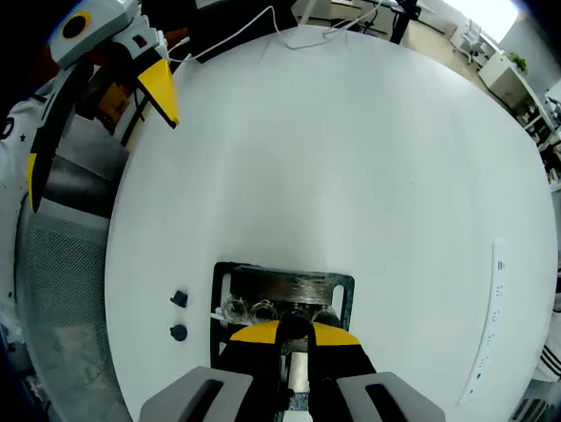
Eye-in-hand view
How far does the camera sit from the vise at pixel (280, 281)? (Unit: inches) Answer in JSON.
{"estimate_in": 5.6}
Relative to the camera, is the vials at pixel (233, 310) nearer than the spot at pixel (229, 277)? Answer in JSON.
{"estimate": true}
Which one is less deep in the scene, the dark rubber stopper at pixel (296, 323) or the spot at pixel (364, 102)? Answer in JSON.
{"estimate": "dark rubber stopper at pixel (296, 323)"}
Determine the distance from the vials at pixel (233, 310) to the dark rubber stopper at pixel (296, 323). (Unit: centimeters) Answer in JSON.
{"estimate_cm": 5.0}
